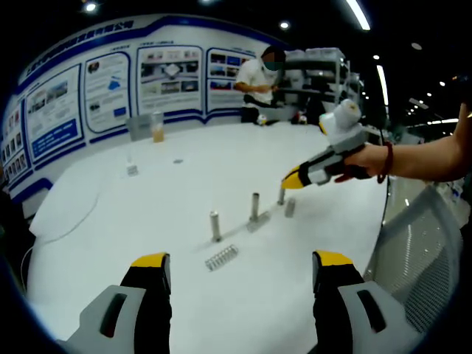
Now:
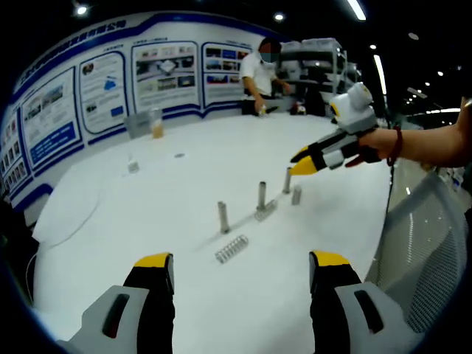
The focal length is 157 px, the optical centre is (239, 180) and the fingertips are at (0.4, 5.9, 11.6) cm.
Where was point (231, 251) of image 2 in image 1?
[221, 259]
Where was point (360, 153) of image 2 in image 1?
[345, 172]
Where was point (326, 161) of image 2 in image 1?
[311, 179]
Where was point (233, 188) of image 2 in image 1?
[227, 197]
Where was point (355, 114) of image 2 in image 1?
[342, 133]
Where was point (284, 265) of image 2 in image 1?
[274, 275]
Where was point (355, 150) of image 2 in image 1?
[342, 169]
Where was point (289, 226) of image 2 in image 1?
[282, 236]
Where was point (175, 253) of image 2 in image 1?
[171, 253]
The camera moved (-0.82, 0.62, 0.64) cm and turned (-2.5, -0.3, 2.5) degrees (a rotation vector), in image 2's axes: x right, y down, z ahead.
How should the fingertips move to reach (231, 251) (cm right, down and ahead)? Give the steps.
Match in image 1: (221, 259)
Lens distortion: small
Without the rotation = (221, 259) rotated by (2.5, 0.3, -2.5) degrees = (225, 251)
Shift in x = 225 − 231 = -6 px, too small to triangulate
Depth ≈ 20.9 cm
Right of the camera ≈ -1.1 cm
Down from the camera ≈ 10.2 cm
Offset = (right, down, depth) − fingertips = (-1.1, 10.2, 20.9) − (0.4, 5.9, 11.6) = (-1.5, 4.3, 9.3) cm
Would closing now pinch that exact spot? no
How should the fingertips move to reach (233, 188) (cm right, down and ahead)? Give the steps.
Match in image 1: (227, 197)
Lens distortion: small
Without the rotation = (227, 197) rotated by (2.5, 0.3, -2.5) degrees = (228, 191)
Shift in x = 228 − 233 = -5 px, too small to triangulate
Depth ≈ 34.8 cm
Right of the camera = (x − centre x) × depth / focal length = (233 − 239) × 34.8 / 157 = -1.3 cm
Down from the camera = (y − centre y) × depth / focal length = (188 − 180) × 34.8 / 157 = 1.8 cm
Offset = (right, down, depth) − fingertips = (-1.3, 1.8, 34.8) − (0.4, 5.9, 11.6) = (-1.7, -4.1, 23.2) cm
Would closing now pinch that exact spot? no
